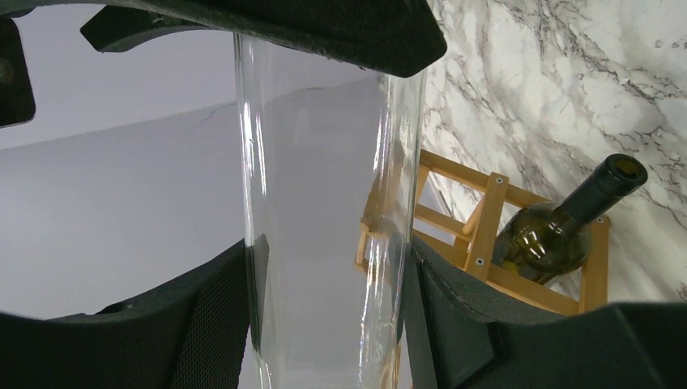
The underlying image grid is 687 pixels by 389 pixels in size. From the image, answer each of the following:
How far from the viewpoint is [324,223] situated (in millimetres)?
106

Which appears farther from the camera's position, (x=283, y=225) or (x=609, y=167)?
(x=609, y=167)

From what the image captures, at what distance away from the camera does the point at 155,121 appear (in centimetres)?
73.6

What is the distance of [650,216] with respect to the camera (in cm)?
32.0

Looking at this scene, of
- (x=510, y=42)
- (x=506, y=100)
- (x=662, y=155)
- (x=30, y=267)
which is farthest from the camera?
(x=30, y=267)

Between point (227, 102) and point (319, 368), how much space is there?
75.3cm

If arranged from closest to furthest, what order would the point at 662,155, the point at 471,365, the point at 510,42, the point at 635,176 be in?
the point at 471,365, the point at 635,176, the point at 662,155, the point at 510,42

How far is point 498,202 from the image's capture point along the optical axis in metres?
0.364

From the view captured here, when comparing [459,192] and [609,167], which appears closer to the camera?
[609,167]

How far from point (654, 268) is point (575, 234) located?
0.101m

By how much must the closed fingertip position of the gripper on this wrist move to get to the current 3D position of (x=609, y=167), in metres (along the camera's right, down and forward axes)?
(0.200, -0.042, 0.105)

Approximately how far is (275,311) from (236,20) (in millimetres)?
86

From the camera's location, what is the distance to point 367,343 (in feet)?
0.396

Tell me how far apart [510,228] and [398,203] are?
29.2 centimetres

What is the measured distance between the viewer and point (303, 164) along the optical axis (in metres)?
0.101

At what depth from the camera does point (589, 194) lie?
0.897ft

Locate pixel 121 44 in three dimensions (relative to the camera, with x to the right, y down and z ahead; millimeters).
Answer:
(-90, -61, 138)

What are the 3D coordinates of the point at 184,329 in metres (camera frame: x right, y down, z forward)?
(-0.036, 0.029, 0.077)

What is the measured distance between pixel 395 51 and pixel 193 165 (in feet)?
2.295

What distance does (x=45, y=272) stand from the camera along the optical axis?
1.936ft

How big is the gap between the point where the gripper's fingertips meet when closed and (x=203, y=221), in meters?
0.574

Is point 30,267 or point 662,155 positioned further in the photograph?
point 30,267

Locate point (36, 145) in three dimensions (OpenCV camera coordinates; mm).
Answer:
(-611, -105, 684)

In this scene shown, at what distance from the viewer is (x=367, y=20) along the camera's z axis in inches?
3.16

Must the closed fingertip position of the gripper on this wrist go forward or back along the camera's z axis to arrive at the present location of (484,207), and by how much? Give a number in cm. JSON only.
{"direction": "forward", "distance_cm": 21.1}

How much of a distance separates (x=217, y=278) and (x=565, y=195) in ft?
1.390

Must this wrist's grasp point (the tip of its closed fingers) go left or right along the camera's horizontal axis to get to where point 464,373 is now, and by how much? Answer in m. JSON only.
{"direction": "right", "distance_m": 0.032}
